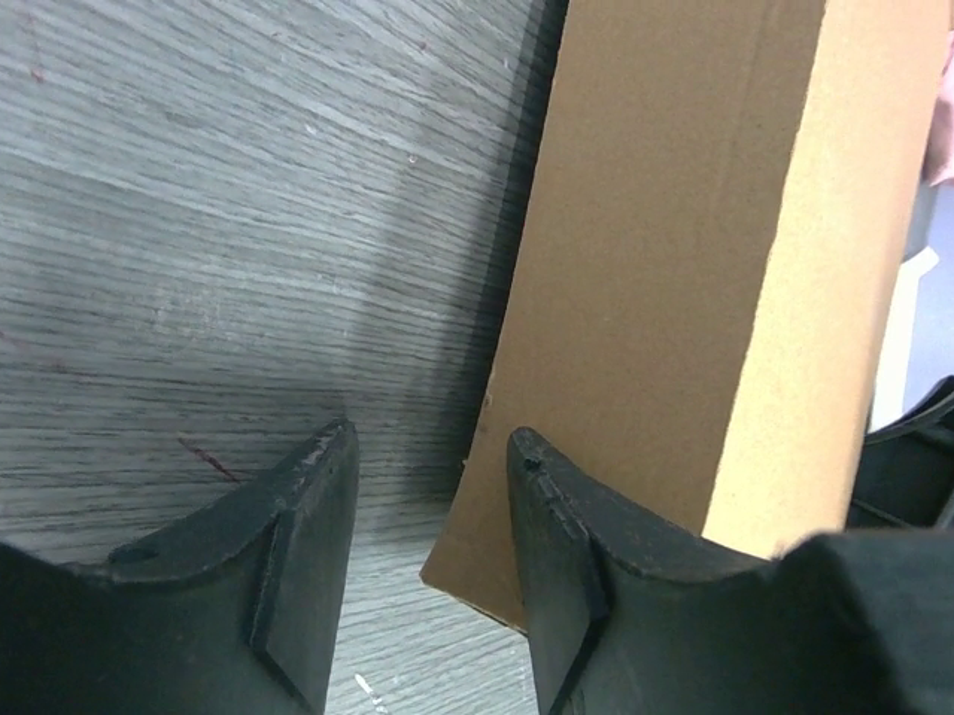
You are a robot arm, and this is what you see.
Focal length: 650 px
Compared with the jaws, the box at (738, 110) is off to the right.
